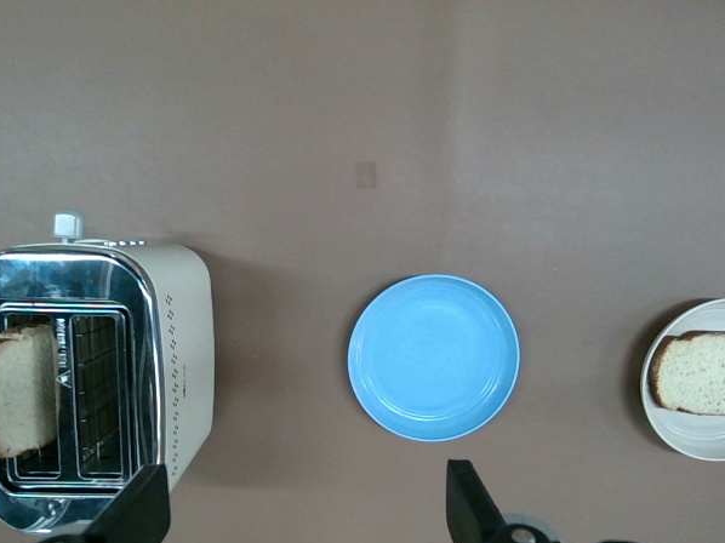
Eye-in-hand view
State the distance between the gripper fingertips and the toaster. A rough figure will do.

The Euclidean distance from the gripper fingertips to the toaster is 267 mm.

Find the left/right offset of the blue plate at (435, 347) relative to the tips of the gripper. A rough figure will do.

The left/right displacement of the blue plate relative to the tool tip is 122 mm to the right.

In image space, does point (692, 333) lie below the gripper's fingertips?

No.

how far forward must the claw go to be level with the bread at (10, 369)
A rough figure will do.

The gripper's remaining advance to be level with the bread at (10, 369) is 192 mm.

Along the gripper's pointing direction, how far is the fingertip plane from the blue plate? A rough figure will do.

Along where the gripper points, the separation between its tips and the blue plate is 391 mm.

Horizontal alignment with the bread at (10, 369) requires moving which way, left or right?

To line up with the bread at (10, 369), the gripper must shift left.

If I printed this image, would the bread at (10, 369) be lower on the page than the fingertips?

No.

